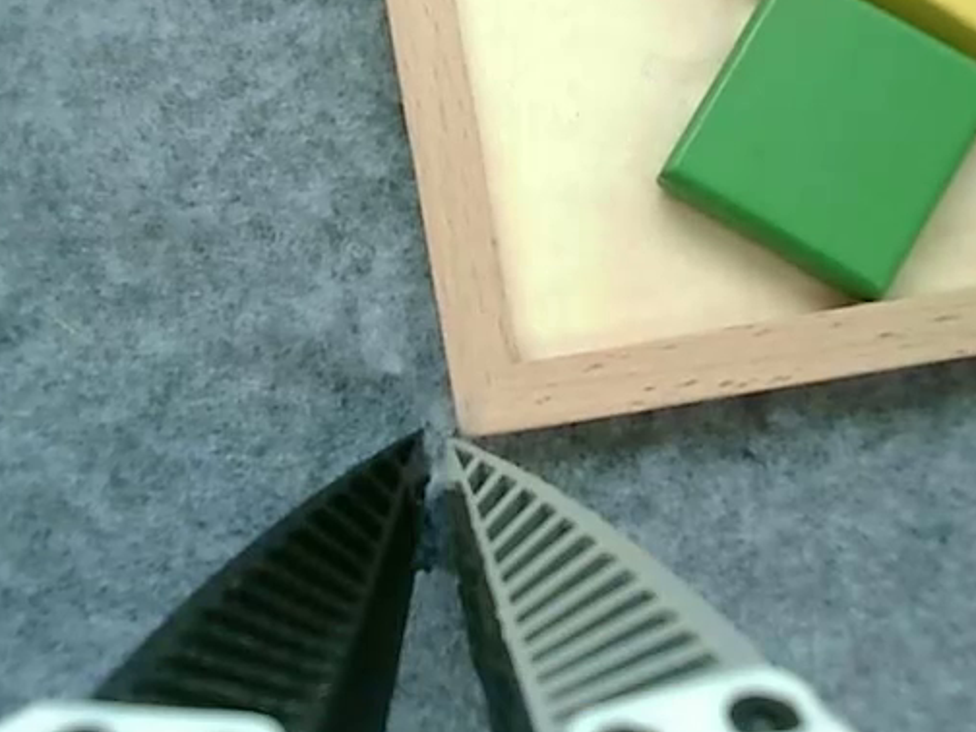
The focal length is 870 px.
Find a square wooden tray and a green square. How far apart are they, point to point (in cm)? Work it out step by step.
Square wooden tray: at (566, 18), depth ≈ 13.1 cm
Green square: at (827, 138), depth ≈ 11.8 cm
Gap in the image plane ≈ 4.0 cm
Depth gap = 13.1 − 11.8 = 1.3 cm
Straight-line distance = √(gap in the image plane² + depth gap²) = √(4.0² + 1.3²) = 4.2 cm
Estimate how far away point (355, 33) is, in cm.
13.6
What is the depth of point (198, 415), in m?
0.134
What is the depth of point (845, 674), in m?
0.125
